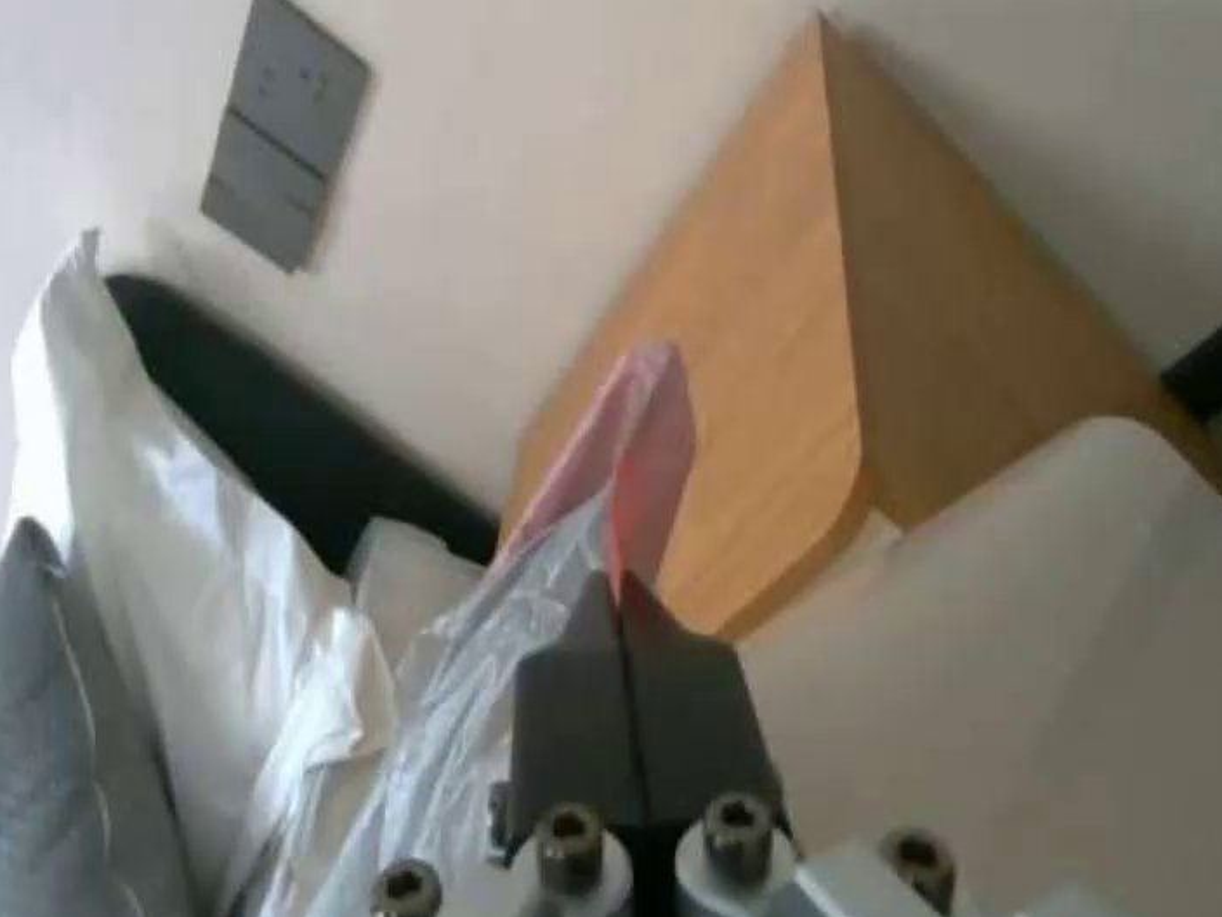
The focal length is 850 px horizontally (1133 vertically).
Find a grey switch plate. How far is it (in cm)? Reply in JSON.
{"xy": [299, 82], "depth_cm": 65.4}
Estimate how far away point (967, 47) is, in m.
0.58
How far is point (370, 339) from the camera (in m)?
0.79
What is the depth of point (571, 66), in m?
0.62
